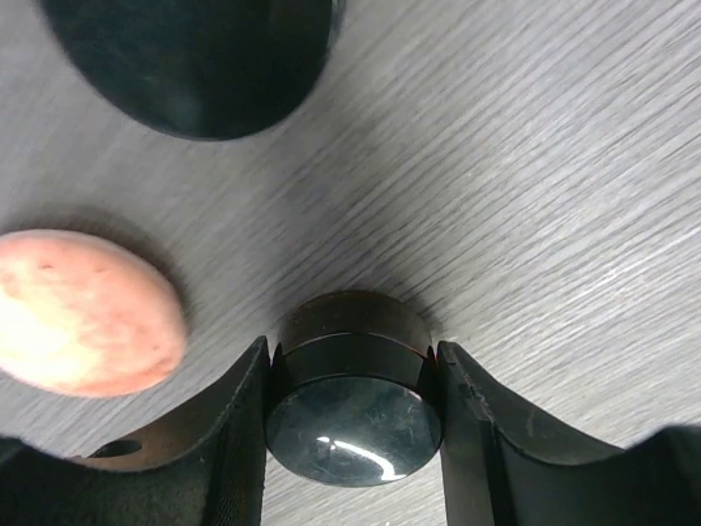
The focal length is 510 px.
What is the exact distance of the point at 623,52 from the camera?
106 millimetres

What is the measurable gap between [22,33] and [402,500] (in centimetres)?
19.5

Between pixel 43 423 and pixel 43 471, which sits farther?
pixel 43 423

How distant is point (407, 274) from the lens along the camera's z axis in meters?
0.14

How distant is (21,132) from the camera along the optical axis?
122mm

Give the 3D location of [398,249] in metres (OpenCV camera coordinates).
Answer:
(0.013, -0.003, 0.136)

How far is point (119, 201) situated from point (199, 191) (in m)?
0.02

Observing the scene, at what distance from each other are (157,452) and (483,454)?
51 millimetres

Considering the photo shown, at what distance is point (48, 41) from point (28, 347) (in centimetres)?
8.2

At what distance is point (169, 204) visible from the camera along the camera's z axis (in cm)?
13.1

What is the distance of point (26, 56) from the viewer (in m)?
0.11

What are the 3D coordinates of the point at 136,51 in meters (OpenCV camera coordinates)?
(-0.032, -0.032, 0.079)

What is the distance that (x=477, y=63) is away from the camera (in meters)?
0.11

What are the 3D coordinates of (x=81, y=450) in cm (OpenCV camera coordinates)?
(-10.1, 7.1, 19.3)

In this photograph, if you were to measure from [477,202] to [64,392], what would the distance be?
13.3 cm

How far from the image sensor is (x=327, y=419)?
0.12m

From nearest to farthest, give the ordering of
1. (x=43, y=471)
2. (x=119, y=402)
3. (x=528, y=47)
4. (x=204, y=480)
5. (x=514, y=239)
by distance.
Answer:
1. (x=43, y=471)
2. (x=204, y=480)
3. (x=528, y=47)
4. (x=514, y=239)
5. (x=119, y=402)

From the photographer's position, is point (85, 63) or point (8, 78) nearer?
point (85, 63)

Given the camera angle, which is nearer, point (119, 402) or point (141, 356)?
point (141, 356)

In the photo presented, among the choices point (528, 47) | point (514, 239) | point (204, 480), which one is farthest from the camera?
point (514, 239)

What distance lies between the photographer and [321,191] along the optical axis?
0.13 meters

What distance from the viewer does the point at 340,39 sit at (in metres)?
0.11

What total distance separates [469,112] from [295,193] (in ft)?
0.15
